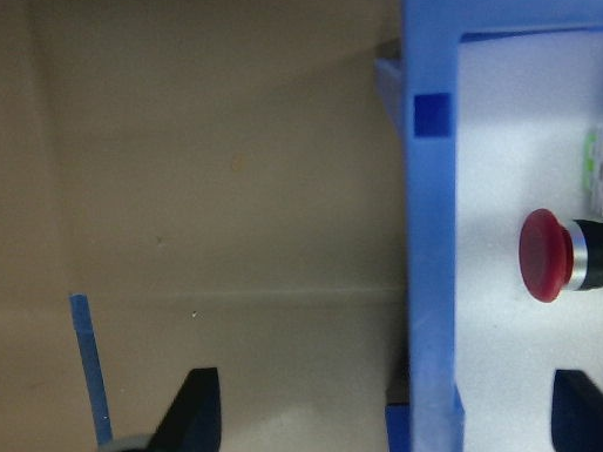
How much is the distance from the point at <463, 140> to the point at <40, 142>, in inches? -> 8 inches
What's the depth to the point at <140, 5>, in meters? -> 0.25 meters
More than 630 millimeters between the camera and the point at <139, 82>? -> No
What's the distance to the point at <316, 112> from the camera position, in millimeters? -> 259 millimeters
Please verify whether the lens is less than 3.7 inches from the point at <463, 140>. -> No
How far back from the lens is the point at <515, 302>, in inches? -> 10 inches
